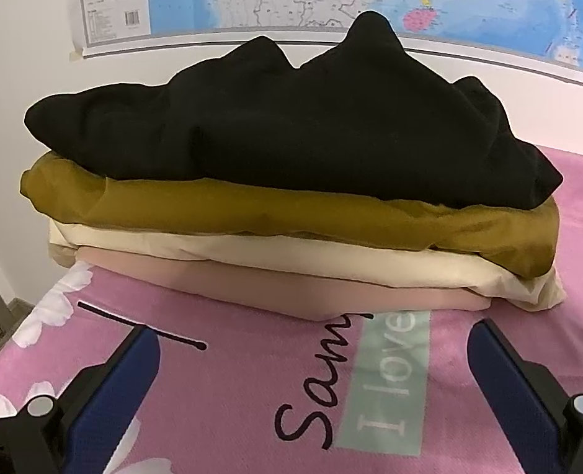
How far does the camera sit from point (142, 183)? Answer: I'd say 10.3 inches.
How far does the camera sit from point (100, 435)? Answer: I'd say 2.9 inches.
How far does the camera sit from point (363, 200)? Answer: I'd say 8.8 inches.
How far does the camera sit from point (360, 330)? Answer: I'd say 10.1 inches.
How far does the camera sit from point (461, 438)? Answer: I'd say 7.3 inches.
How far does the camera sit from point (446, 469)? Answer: I'd say 6.7 inches.
